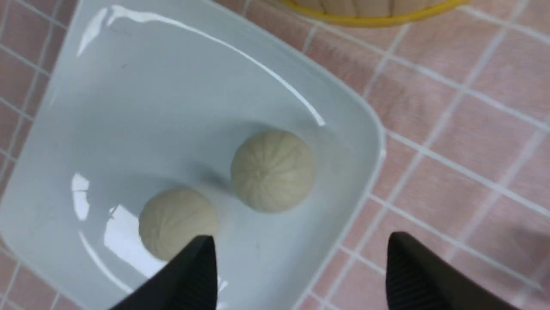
Ranking point x=410, y=209 and point x=130, y=226 by distance from the camera, which comes out farther?
point x=130, y=226
distance camera point x=328, y=269
I need it in inches. Just the number.
10.4
distance from camera to point x=330, y=248 (inches)? Just the number.
9.5
camera to point x=435, y=149 distance pls
I need it in inches. Just the number.
9.4
What's the spatial distance between point x=435, y=149 and point x=410, y=209 (inches)? Just the number.
1.6
Give me the range from the camera to point x=164, y=90. I need it in inches. Just the number.
10.8
does the camera sit more than 20 in from point x=29, y=118
True or false?
false
